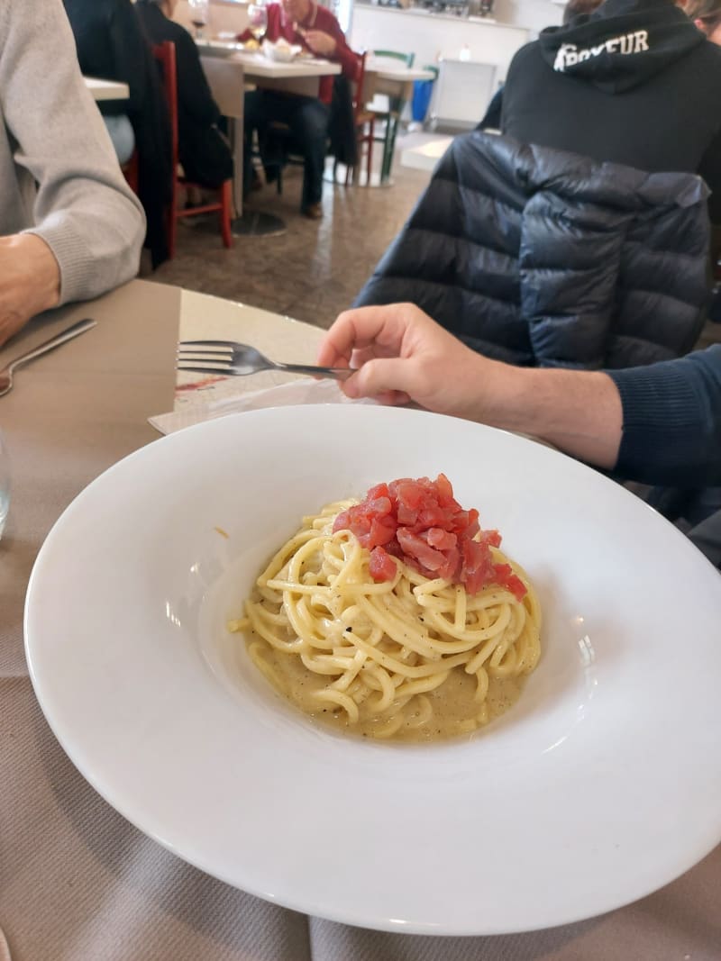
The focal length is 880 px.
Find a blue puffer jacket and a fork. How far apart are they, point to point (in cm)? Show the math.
Blue puffer jacket: pixel (552, 256), depth ~ 98.7 cm
Fork: pixel (241, 359), depth ~ 64.5 cm
Difference across the image ~ 34.4 cm
Depth difference = 98.7 - 64.5 = 34.2 cm
Distance = sqrt(difference across the image**2 + depth difference**2) = sqrt(34.4**2 + 34.2**2) = 48.5 cm
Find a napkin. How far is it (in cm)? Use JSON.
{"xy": [254, 403], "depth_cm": 63.5}
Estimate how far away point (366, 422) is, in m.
0.585
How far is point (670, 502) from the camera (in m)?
0.770
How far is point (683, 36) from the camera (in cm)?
101.1
